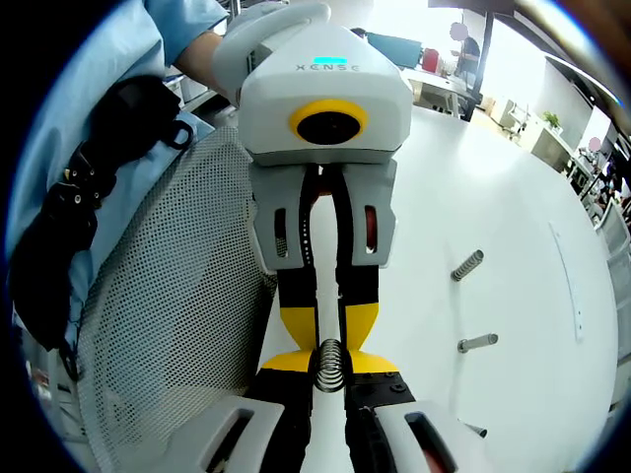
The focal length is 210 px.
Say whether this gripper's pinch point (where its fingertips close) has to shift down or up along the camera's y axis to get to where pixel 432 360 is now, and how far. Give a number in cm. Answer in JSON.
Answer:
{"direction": "down", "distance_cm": 5.7}

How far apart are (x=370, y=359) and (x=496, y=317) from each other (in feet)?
0.761

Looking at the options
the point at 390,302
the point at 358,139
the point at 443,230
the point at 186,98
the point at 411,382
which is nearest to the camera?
the point at 358,139

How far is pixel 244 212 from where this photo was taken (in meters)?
0.237

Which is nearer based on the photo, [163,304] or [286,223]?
[286,223]

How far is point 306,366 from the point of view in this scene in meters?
0.085

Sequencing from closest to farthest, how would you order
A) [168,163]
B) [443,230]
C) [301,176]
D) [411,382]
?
[301,176], [168,163], [411,382], [443,230]

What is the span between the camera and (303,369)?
82 millimetres

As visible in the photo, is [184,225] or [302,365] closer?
[302,365]

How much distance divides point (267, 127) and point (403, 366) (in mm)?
227

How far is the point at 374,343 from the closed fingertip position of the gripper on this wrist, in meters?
0.092

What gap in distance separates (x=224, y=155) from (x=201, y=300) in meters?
0.160

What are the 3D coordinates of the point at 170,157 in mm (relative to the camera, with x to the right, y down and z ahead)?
(-142, -86, 140)

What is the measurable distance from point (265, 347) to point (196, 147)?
222 mm

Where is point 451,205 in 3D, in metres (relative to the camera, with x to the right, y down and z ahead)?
(0.208, -0.074, 0.293)

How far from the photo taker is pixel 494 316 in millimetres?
198

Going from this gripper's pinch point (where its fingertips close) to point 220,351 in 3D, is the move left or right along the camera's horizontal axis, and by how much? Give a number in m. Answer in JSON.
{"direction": "left", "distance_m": 0.120}

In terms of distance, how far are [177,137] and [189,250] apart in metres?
0.116

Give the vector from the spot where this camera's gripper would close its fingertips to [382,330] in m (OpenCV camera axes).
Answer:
(0.057, 0.022, 0.078)

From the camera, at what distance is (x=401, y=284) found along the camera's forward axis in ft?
0.751

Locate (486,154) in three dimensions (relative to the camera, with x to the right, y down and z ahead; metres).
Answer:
(0.445, -0.264, 0.399)

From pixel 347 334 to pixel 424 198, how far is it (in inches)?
10.54

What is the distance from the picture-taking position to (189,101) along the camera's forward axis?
0.979 m

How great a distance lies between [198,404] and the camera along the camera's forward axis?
155 mm

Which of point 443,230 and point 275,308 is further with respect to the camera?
point 443,230

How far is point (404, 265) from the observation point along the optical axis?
241 millimetres

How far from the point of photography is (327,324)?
8.21 inches
